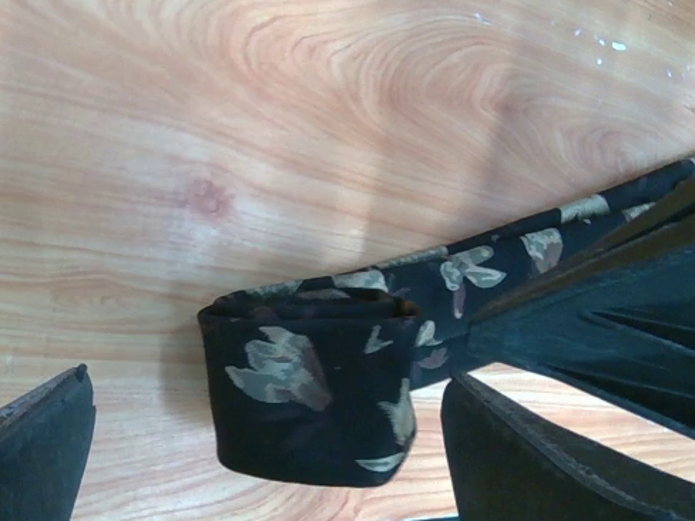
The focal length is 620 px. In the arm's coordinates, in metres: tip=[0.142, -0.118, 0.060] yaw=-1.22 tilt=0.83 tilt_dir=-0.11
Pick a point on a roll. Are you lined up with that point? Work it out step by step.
Roll: pixel (311, 386)
Spot straight below the gripper: (217, 355)
Offset right in the image ≈ 0.022 m
Offset up in the image ≈ -0.007 m
Image right, in the arm's axes = (cos(yaw), sin(yaw)) = (cos(-1.22), sin(-1.22)) = (0.344, -0.939)
Image up, in the arm's axes = (-sin(yaw), cos(yaw)) = (0.939, 0.344)
Move = offset right · image right + offset up · image up = 0.022 · (0.344, -0.939) + (-0.007) · (0.939, 0.344) = (0.001, -0.023) m
New position = tip + move = (0.142, -0.118) + (0.001, -0.023) = (0.143, -0.141) m
Length of the move = √(0.001² + (-0.023)²) = 0.023 m
Lined up (within 0.02 m)? 0.023 ≥ 0.02, so no
